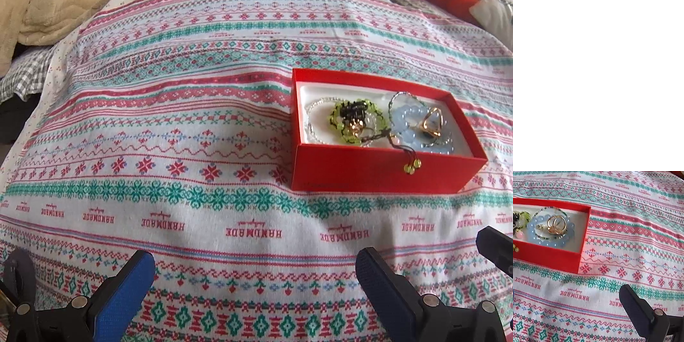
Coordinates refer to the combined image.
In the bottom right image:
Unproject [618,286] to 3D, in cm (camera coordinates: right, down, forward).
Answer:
(3.3, 4.6, 19.1)

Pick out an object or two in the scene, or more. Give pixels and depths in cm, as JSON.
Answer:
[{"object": "bed", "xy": [633, 254], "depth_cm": 22.4}, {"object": "red box", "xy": [538, 252], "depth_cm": 15.0}]

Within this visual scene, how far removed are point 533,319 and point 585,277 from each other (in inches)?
3.88

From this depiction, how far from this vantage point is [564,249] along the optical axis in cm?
16.5

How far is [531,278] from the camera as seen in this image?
0.545 feet

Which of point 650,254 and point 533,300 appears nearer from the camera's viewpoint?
point 533,300

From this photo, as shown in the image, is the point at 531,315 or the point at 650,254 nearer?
the point at 531,315

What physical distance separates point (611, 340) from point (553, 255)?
5.71 inches

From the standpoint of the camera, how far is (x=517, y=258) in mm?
172

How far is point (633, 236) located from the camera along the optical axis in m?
0.245

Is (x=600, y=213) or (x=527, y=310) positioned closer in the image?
(x=527, y=310)

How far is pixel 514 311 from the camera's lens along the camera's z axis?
13.7 cm

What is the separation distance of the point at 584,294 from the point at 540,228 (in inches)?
4.69

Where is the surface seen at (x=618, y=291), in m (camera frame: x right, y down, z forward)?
(0.032, 0.053, 0.188)

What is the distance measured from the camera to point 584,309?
0.164m

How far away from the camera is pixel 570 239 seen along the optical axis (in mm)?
174

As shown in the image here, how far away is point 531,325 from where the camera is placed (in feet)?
0.454

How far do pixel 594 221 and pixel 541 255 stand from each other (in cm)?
13.7
